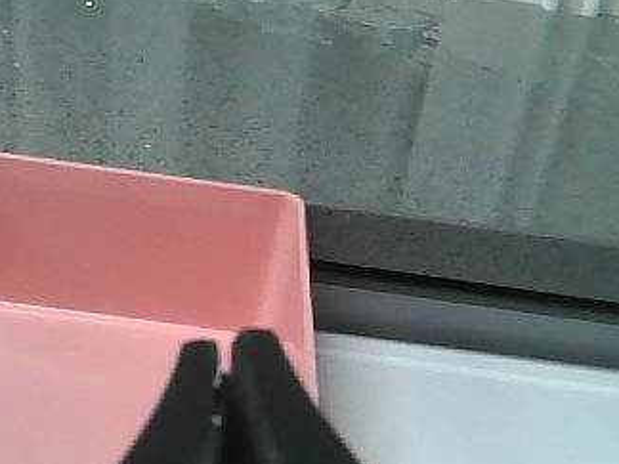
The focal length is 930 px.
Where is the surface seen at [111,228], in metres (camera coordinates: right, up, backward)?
(-0.119, 0.002, -0.558)

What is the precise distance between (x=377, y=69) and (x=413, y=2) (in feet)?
0.970

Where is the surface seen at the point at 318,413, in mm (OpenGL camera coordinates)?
(1, -18, -96)

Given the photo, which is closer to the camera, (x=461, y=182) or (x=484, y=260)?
(x=484, y=260)

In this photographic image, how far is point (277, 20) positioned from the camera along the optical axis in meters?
0.939

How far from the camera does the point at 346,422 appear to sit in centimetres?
54.8

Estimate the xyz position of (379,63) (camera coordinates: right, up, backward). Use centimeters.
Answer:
(6.4, 15.4, -85.4)

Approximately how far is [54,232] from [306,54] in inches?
14.31

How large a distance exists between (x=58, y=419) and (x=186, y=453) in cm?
44.0

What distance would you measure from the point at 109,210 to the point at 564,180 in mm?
320

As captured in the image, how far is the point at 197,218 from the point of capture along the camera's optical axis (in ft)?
1.825

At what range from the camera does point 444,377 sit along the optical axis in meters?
0.604

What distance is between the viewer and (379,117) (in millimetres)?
725

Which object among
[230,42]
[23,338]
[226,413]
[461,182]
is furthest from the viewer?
[230,42]

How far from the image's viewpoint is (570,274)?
0.599 metres

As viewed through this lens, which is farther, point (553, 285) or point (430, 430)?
point (553, 285)

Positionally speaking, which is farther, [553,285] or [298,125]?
[298,125]

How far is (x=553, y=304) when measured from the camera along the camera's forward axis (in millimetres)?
630

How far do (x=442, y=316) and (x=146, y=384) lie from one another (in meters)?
0.201

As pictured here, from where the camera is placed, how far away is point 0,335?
1.822 feet

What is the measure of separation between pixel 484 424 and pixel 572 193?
0.176m

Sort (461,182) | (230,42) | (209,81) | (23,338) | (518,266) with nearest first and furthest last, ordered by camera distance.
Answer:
(23,338) < (518,266) < (461,182) < (209,81) < (230,42)

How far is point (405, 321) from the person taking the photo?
625 millimetres
